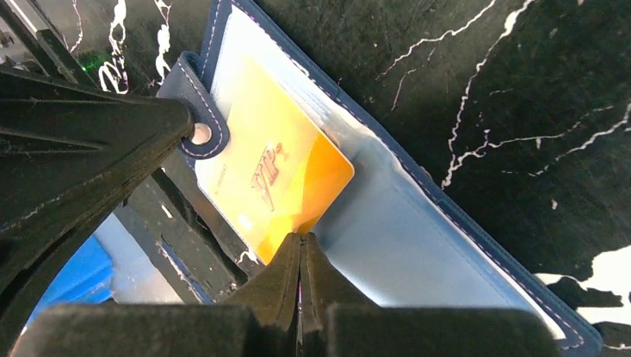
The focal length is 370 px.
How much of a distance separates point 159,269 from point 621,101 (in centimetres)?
35.2

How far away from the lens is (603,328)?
99 millimetres

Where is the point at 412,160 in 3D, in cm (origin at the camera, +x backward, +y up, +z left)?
(-11.2, 0.5, -2.9)

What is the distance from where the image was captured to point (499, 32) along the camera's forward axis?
83 millimetres

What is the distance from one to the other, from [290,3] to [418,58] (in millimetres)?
44

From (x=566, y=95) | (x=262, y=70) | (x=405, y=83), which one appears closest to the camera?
(x=566, y=95)

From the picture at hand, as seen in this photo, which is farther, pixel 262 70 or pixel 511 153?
pixel 262 70

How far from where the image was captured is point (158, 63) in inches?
7.01

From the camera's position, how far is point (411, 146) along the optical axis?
111mm

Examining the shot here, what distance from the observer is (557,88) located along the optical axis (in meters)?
0.081

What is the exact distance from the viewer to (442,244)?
116 mm

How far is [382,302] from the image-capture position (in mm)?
145

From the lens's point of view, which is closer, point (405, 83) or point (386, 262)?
point (405, 83)

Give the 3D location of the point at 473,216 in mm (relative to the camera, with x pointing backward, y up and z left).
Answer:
(-108, -11, -45)

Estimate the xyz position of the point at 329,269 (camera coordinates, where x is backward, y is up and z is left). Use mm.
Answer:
(-99, -24, -4)

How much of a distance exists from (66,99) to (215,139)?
0.053 meters

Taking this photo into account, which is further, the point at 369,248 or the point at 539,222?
the point at 369,248

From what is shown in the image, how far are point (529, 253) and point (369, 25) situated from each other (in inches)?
2.98

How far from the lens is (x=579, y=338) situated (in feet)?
0.332

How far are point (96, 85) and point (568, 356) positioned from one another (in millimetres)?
276

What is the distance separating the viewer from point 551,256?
3.89 inches

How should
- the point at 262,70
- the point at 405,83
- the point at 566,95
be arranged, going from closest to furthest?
1. the point at 566,95
2. the point at 405,83
3. the point at 262,70

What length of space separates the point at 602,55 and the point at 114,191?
136mm
